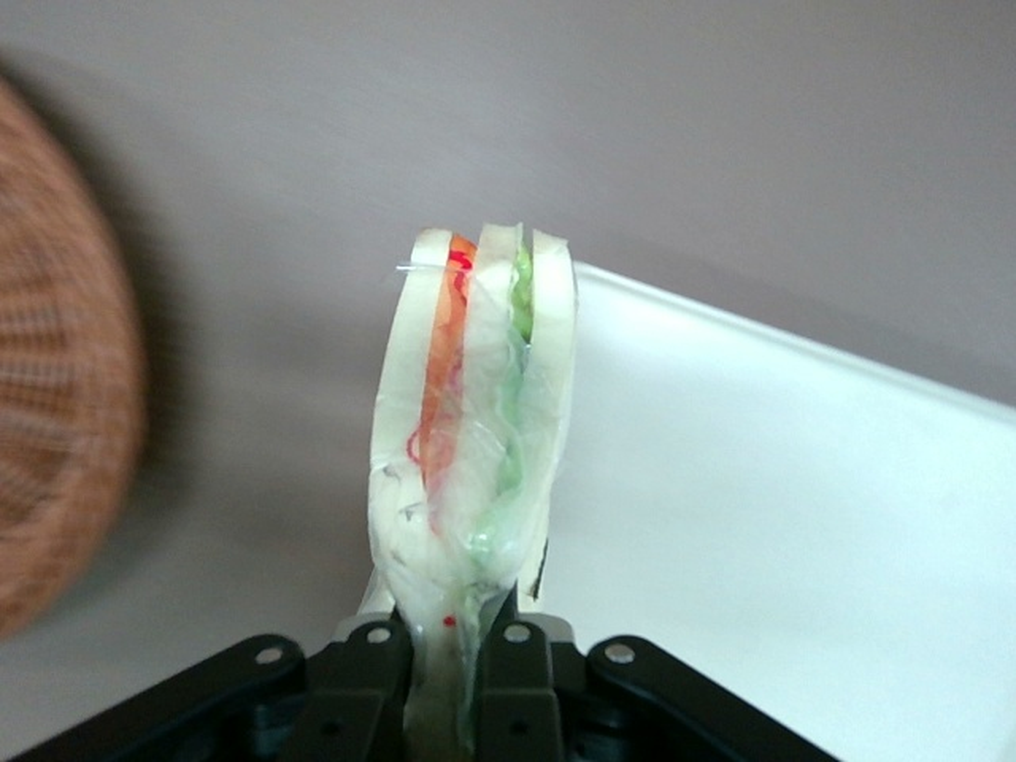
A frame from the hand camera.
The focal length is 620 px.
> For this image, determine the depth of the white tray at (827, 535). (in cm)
~32.4cm
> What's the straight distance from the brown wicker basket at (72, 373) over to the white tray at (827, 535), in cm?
~37.3cm
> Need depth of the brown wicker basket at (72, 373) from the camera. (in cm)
~26.7cm
